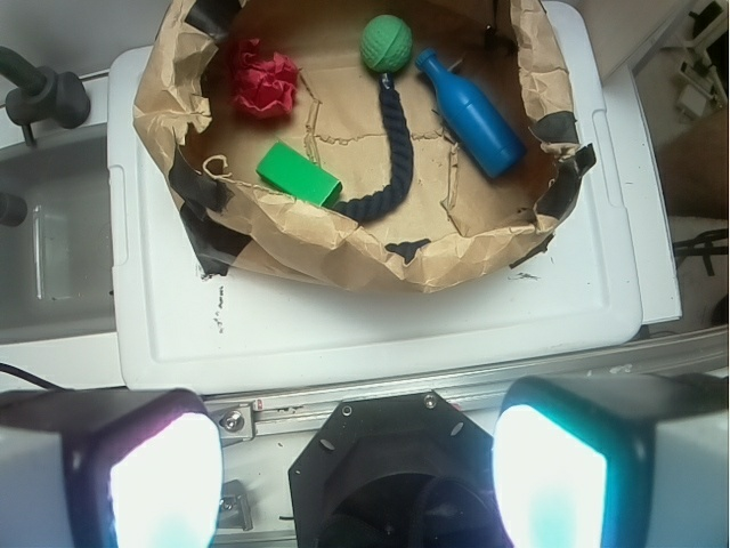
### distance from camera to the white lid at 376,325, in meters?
~0.311 meters.

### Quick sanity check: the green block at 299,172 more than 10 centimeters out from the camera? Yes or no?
Yes.

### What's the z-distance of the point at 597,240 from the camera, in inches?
~12.2 inches.

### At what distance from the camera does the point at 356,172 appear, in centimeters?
~29.3 centimeters.

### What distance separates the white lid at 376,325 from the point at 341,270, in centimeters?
~11.4 centimeters.

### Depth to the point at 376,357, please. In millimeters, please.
~311 millimeters.

